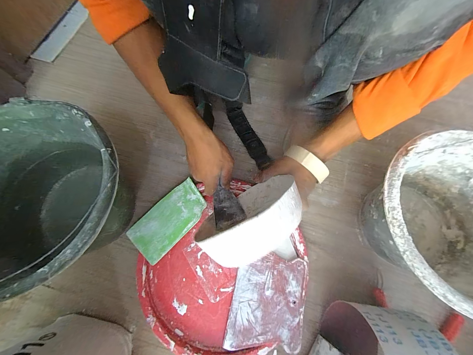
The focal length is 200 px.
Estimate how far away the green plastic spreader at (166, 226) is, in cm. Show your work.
Edges: (198, 190), (138, 251)
Actual size ≈ 15.9 cm
Size in the image = √((198 - 138)² + (251 - 190)²) = 86 px
Distance from the camera = focal length × actual size / size in the image = 200 × 15.9 / 86 = 37.0 cm
